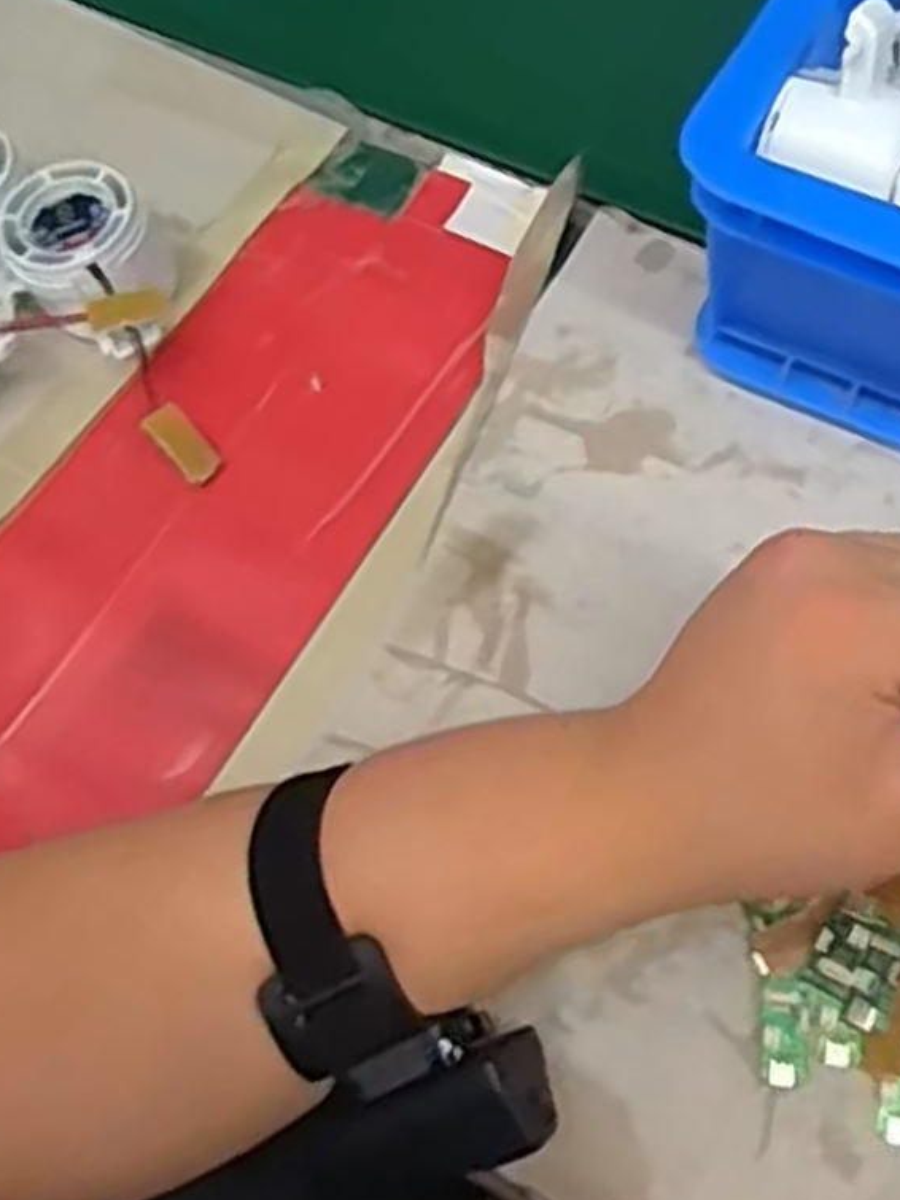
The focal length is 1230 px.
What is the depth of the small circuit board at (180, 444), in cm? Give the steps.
Edges: (148, 409), (212, 481)
Actual span ≈ 3.8 cm
Span in pixels = sqrt((212 - 148)^2 + (481 - 409)^2) = 96 px
Depth = focal length * actual span / span in pixels = 1230 * 3.8 / 96 = 48.7 cm
